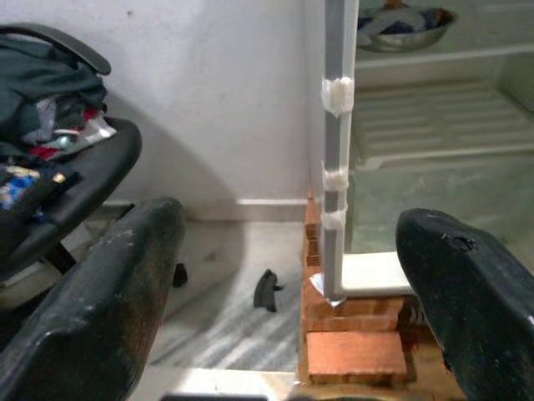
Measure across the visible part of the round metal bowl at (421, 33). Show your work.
Physical size ≈ 11.9 cm
Edges: (369, 50), (452, 24)
Size in pixels = √((452 − 369)² + (50 − 24)²) = 87 px
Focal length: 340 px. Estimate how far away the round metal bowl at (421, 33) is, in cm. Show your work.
Depth = focal length × physical size ÷ size in pixels = 340 × 11.9 ÷ 87 = 46.5 cm
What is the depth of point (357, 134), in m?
0.604
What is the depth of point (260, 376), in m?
0.785
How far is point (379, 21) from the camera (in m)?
0.489
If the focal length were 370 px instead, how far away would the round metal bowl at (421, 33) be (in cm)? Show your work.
Depth = focal length × physical size ÷ size in pixels = 370 × 11.9 ÷ 87 = 50.6 cm
